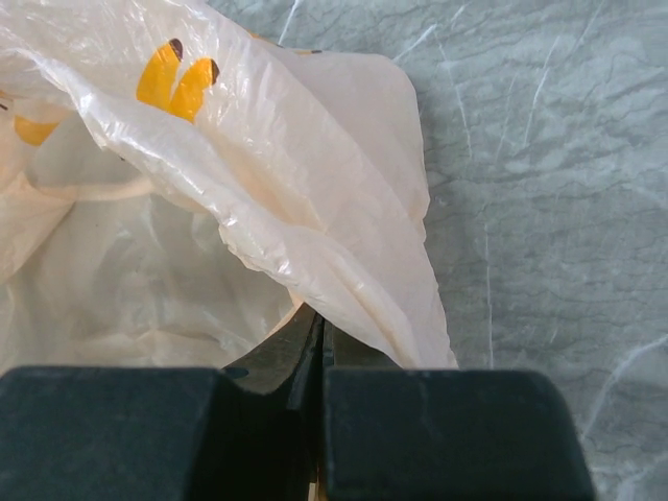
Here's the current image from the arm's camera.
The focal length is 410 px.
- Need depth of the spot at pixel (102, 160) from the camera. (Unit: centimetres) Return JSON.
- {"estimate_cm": 26.7}
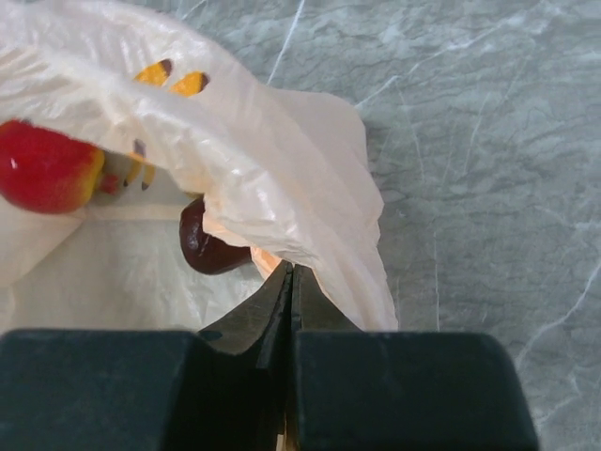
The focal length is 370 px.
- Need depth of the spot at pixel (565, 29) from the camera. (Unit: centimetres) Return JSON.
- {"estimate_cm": 20.3}
